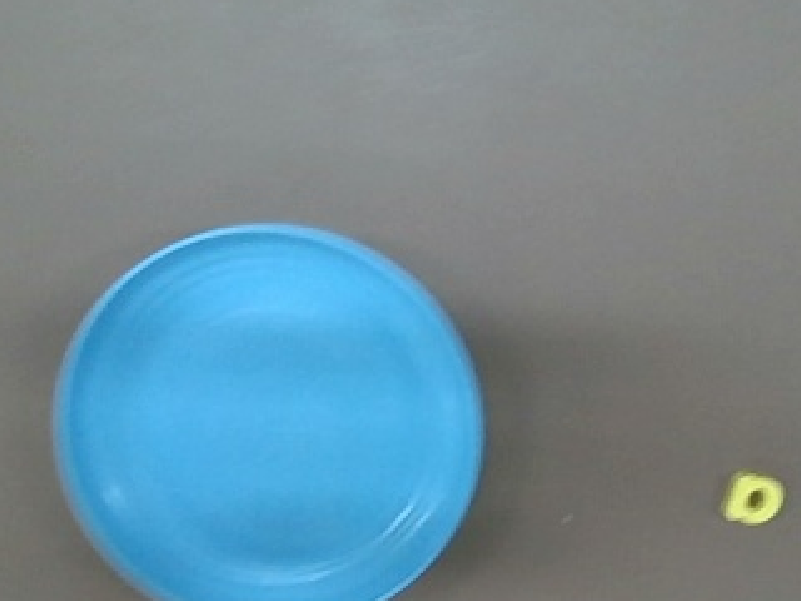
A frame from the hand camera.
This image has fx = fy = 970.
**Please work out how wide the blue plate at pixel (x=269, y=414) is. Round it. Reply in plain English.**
Around 20 cm, I'd say.

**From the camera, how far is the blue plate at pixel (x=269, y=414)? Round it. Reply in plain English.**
47 cm, roughly.

